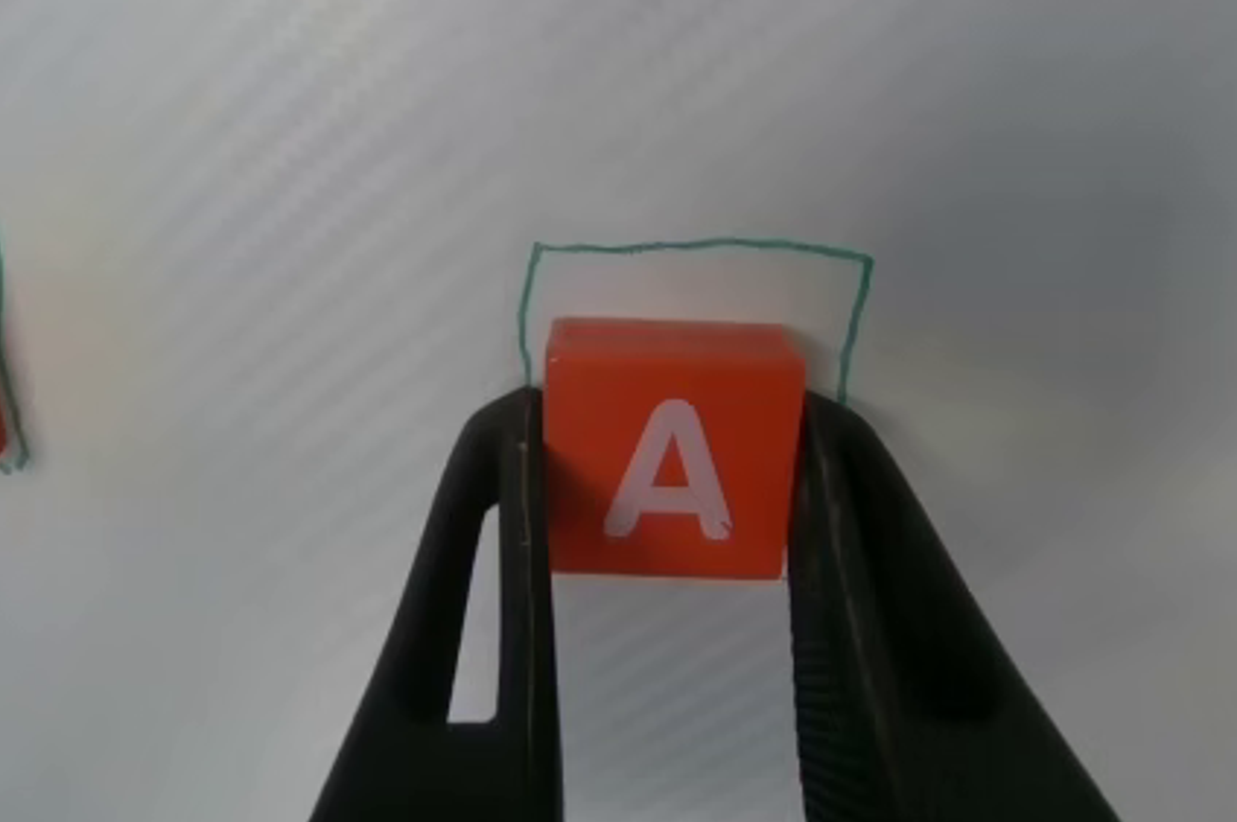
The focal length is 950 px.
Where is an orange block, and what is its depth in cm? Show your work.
Position in the image: (669, 392)
Opposite edges: (666, 575), (677, 322)
Size in pixels = √((677 - 666)² + (575 - 322)²) = 253 px
Real size ≈ 3.1 cm
Distance from the camera = focal length × real size / size in pixels = 950 × 3.1 / 253 = 11.6 cm
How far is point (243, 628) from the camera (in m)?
0.142
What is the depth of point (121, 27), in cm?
11.1
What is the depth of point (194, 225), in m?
0.119
